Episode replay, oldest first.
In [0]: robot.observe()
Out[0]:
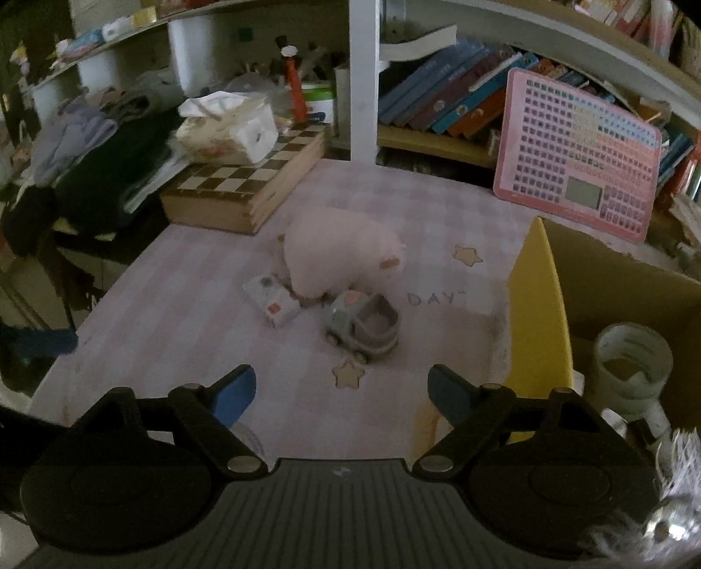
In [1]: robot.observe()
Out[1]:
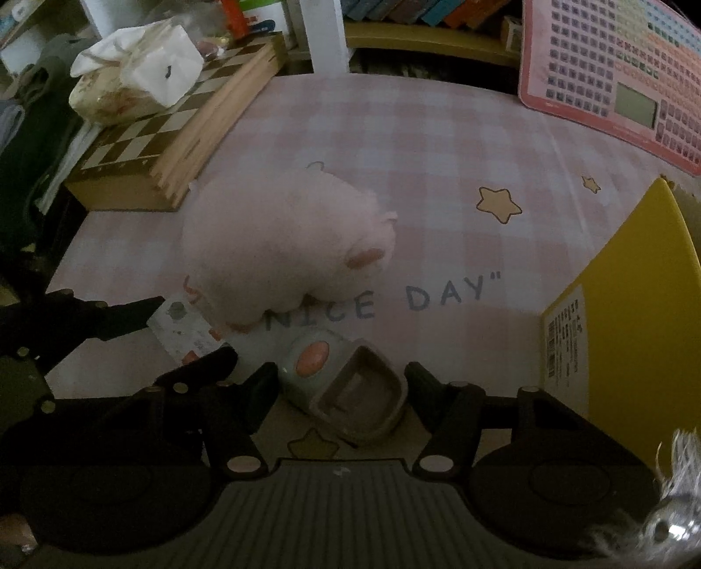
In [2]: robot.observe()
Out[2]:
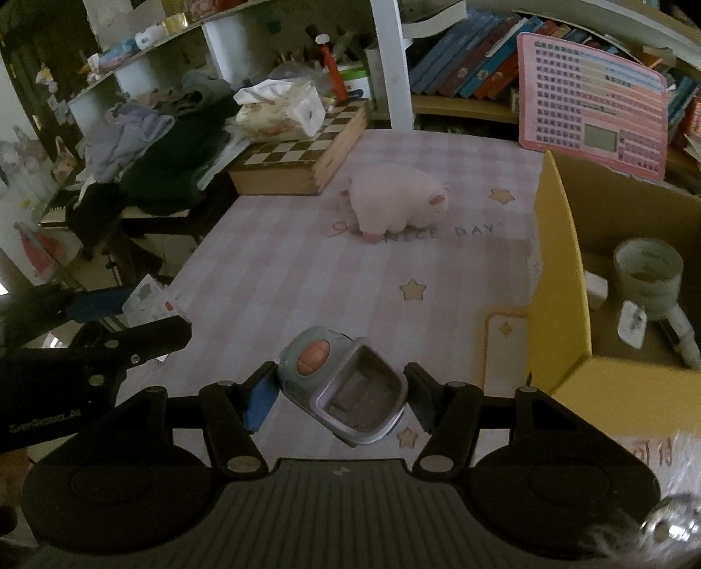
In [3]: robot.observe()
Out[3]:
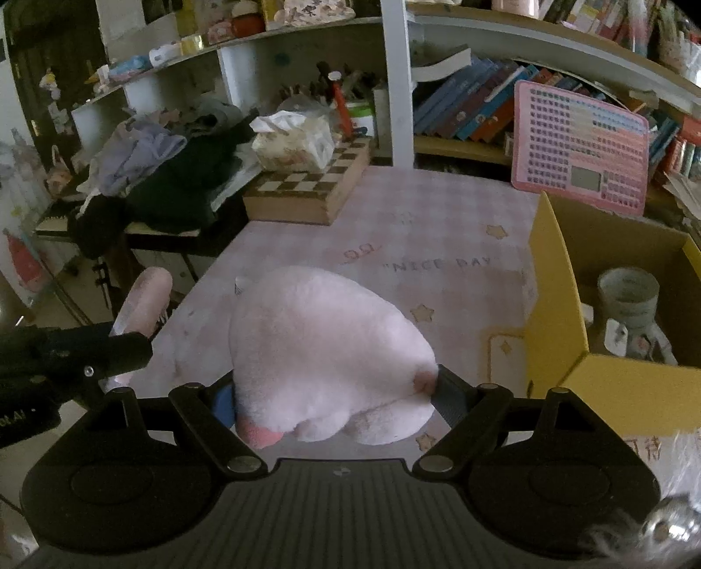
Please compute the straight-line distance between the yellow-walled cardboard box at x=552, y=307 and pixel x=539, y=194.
390 millimetres

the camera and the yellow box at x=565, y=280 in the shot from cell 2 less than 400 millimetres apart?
Yep

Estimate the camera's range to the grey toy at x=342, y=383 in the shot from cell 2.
116 millimetres

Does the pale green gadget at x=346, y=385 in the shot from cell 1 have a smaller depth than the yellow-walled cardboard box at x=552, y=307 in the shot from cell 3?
Yep

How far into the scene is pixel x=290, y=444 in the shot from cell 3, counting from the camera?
255 millimetres

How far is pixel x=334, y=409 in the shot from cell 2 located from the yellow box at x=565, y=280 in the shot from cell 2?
166 millimetres

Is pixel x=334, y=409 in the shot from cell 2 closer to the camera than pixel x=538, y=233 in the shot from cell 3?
Yep

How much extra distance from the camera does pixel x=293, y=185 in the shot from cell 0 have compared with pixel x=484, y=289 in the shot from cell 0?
126 millimetres

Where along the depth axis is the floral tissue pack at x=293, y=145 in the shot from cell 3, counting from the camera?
468 millimetres

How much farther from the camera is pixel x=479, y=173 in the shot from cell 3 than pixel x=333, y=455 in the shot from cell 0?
402 millimetres

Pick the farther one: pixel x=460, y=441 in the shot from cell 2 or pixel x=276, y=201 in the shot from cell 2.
Pixel x=276, y=201 in the shot from cell 2

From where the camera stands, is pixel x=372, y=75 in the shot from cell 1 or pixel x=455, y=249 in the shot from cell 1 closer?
Pixel x=455, y=249 in the shot from cell 1

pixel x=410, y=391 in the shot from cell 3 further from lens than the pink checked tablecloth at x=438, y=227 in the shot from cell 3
Nope

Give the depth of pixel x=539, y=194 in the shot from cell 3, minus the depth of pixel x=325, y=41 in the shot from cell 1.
220 millimetres

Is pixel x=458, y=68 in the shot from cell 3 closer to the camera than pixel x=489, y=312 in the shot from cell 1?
Nope

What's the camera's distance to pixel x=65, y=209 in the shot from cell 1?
249 millimetres

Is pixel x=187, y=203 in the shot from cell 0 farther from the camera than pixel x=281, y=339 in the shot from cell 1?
Yep

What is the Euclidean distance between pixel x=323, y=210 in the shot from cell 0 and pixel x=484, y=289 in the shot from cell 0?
181 millimetres

